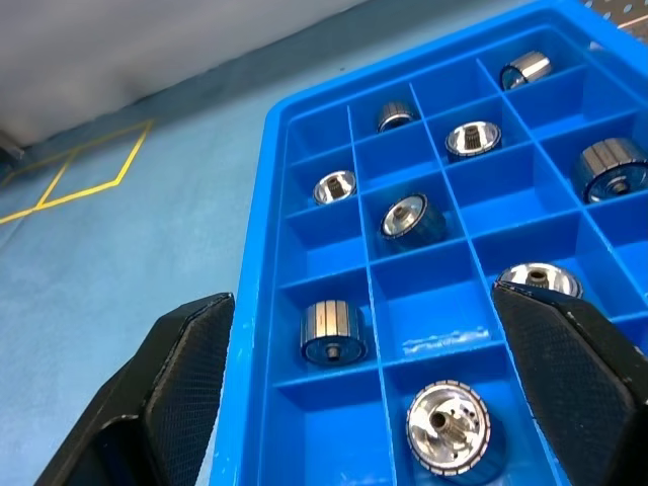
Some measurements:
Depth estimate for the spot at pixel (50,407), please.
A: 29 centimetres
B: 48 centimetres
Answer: A: 29 centimetres
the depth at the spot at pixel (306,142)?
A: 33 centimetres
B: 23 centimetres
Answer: A: 33 centimetres
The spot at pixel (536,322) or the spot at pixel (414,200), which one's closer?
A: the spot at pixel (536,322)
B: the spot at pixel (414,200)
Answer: A: the spot at pixel (536,322)
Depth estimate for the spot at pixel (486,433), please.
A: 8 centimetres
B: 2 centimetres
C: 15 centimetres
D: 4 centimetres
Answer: C: 15 centimetres
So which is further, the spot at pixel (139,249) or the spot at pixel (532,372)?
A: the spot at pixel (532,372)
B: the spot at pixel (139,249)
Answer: B: the spot at pixel (139,249)
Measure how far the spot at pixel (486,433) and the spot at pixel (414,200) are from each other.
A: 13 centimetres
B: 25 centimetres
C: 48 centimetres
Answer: A: 13 centimetres
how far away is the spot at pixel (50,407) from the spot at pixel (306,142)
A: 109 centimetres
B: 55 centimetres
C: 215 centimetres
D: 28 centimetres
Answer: D: 28 centimetres
